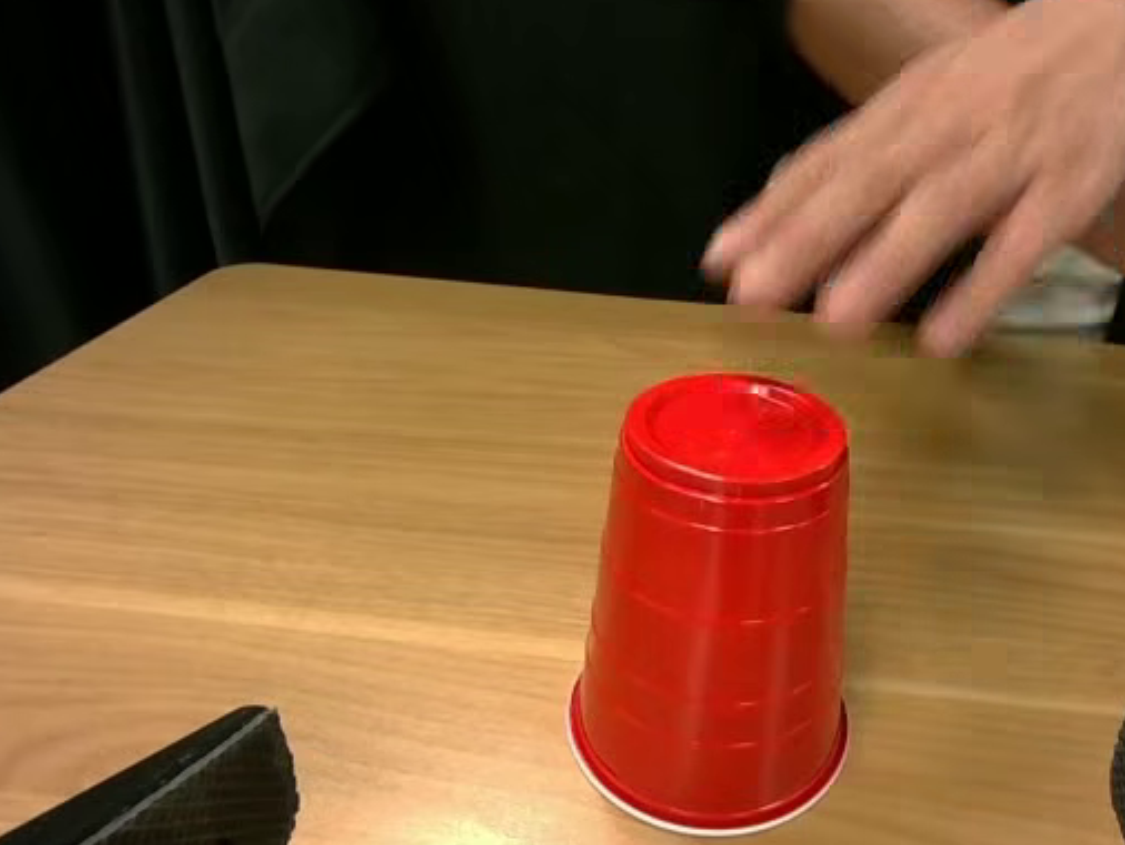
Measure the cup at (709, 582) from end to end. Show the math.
Physical span ≈ 13.7 cm
Opposite edges: (707, 835), (711, 374)
Apparent span = sqrt((711 - 707)^2 + (835 - 374)^2) = 461 px
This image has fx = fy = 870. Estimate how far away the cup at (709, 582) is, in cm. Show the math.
Distance = focal length * physical span / apparent span = 870 * 13.7 / 461 = 25.9 cm
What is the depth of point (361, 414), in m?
0.453
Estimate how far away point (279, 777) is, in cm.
7.9
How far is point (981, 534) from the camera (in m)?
0.398
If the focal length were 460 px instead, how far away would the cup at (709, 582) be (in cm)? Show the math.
Distance = focal length * physical span / apparent span = 460 * 13.7 / 461 = 13.7 cm
